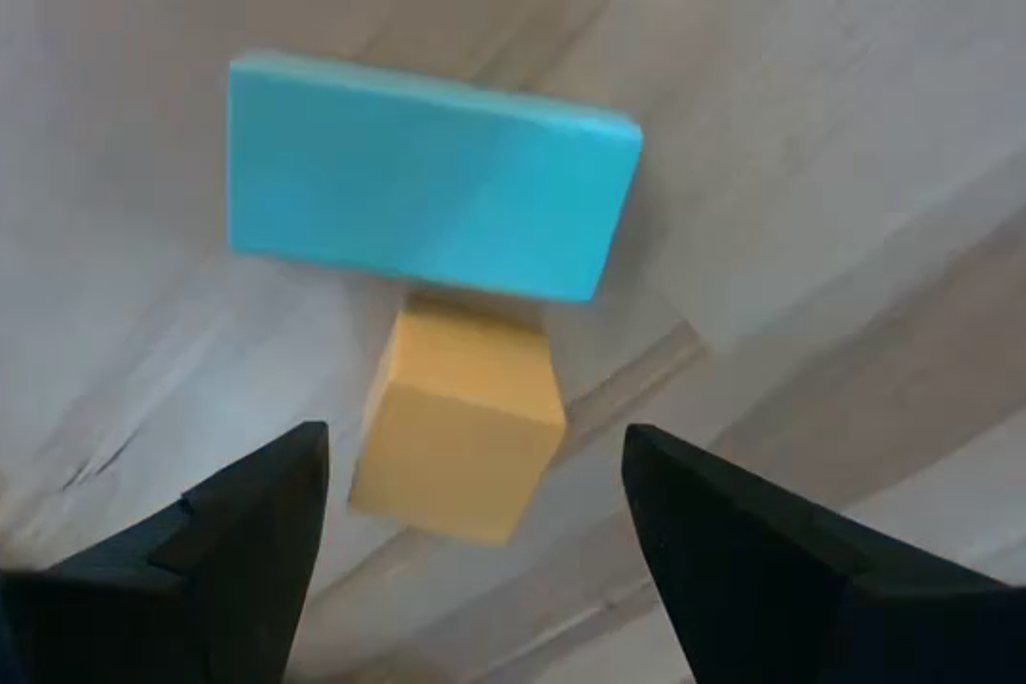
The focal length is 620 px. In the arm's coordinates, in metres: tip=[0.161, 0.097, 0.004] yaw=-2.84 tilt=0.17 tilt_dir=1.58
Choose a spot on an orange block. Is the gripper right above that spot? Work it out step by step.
Orange block: at (456, 422)
Spot straight below the gripper: (488, 455)
Offset right in the image ≈ -0.005 m
Offset up in the image ≈ 0.013 m
Image right, in the arm's axes = (cos(yaw), sin(yaw)) = (cos(-2.84), sin(-2.84)) = (-0.955, -0.297)
Image up, in the arm's axes = (-sin(yaw), cos(yaw)) = (0.297, -0.955)
Move = offset right × image right + offset up × image up = -0.005 × (-0.955, -0.297) + 0.013 × (0.297, -0.955) = (0.009, -0.011) m
New position = tip + move = (0.161, 0.097) + (0.009, -0.011) = (0.170, 0.086) m
Distance to move = √(0.009² + (-0.011)²) = 0.014 m
Lined up (within 0.02 m)? 0.014 < 0.02, so yes
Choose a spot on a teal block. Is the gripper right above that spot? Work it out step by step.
Teal block: at (428, 179)
Spot straight below the gripper: (488, 455)
Offset right in the image ≈ -0.011 m
Offset up in the image ≈ 0.048 m
Image right, in the arm's axes = (cos(yaw), sin(yaw)) = (cos(-2.84), sin(-2.84)) = (-0.955, -0.297)
Image up, in the arm's axes = (-sin(yaw), cos(yaw)) = (0.297, -0.955)
Move = offset right × image right + offset up × image up = -0.011 × (-0.955, -0.297) + 0.048 × (0.297, -0.955) = (0.025, -0.043) m
New position = tip + move = (0.161, 0.097) + (0.025, -0.043) = (0.186, 0.054) m
Distance to move = √(0.025² + (-0.043)²) = 0.050 m
Lined up (within 0.02 m)? 0.050 ≥ 0.02, so no
